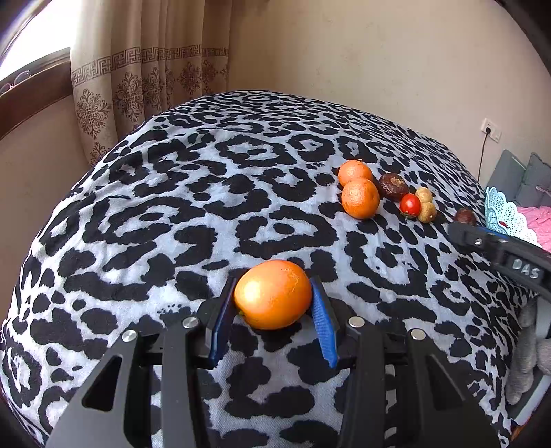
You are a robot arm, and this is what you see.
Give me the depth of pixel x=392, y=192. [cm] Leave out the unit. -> 21.8
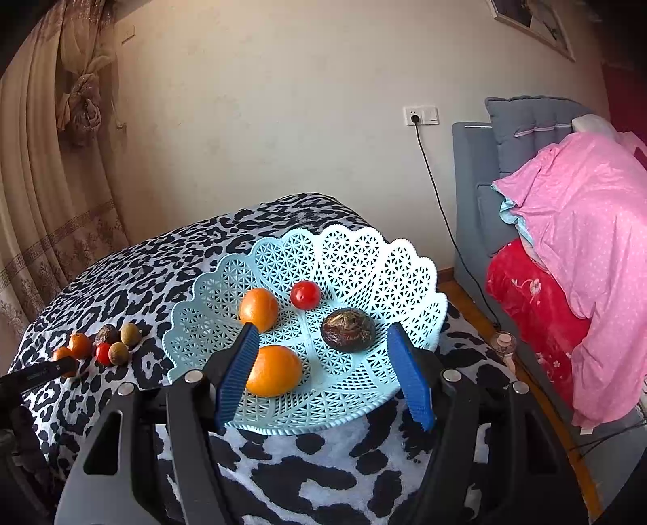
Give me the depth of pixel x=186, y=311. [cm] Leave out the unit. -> 19.6
